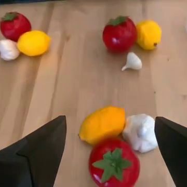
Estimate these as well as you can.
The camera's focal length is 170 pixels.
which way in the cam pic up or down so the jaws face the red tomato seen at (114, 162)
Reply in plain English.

For pointing at the red tomato seen at (114, 162), the required shift in the wrist image is down.

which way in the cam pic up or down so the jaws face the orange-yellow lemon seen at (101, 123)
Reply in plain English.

For pointing at the orange-yellow lemon seen at (101, 123), the required shift in the wrist image is down.

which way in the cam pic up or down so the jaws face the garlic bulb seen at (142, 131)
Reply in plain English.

For pointing at the garlic bulb seen at (142, 131), the required shift in the wrist image is down.

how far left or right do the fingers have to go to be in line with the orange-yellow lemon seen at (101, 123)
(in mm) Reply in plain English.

The TCP must translate sideways to align with the orange-yellow lemon seen at (101, 123), by 3 millimetres to the left.

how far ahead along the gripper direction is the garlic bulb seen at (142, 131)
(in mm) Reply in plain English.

Depth-wise, along the approach, the garlic bulb seen at (142, 131) lies in front of the fingers by 101 millimetres.

